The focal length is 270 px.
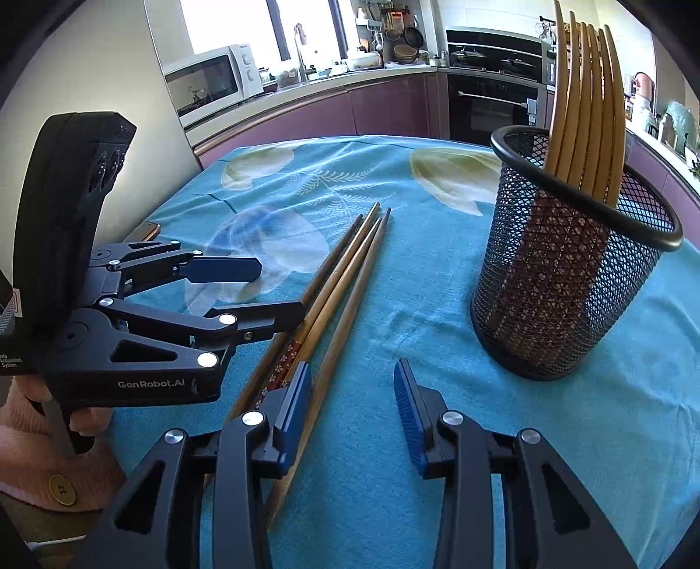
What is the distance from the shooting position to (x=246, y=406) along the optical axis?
123 mm

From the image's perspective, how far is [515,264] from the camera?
104 mm

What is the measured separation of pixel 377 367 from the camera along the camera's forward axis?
0.429ft

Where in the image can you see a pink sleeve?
[44,437]

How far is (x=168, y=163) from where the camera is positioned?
0.374 meters

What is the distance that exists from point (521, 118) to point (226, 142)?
2.110 metres

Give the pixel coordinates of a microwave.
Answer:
(210, 86)

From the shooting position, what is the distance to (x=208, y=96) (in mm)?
581

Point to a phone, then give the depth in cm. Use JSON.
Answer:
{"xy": [146, 230], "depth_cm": 28.4}

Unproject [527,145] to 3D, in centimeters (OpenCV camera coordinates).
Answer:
(8.1, -7.3, 8.9)

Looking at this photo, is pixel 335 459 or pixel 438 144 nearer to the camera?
pixel 335 459

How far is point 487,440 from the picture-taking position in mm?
65

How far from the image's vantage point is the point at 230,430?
6.5 centimetres

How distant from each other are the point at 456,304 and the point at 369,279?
0.056m

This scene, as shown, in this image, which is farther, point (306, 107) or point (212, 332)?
point (306, 107)

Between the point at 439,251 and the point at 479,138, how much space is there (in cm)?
231.1

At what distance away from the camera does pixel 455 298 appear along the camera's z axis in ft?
0.488

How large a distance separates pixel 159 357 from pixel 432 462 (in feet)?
0.315

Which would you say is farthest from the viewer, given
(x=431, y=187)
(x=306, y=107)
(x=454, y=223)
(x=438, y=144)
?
(x=306, y=107)

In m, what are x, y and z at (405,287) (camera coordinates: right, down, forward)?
(0.032, -0.010, 0.161)
